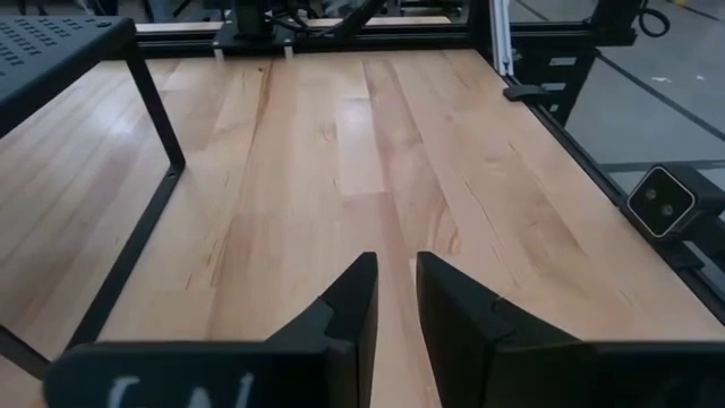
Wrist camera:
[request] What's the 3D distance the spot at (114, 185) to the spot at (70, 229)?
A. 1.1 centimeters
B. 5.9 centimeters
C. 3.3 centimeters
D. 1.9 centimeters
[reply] B
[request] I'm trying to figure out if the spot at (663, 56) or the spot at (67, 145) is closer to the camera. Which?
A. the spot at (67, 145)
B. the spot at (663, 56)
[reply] A
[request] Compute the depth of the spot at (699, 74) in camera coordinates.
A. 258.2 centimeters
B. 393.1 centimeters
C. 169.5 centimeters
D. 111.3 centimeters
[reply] A
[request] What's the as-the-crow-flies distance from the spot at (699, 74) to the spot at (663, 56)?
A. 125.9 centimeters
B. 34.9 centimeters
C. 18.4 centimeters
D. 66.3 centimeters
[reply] B
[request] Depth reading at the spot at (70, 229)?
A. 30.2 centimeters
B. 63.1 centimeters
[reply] A
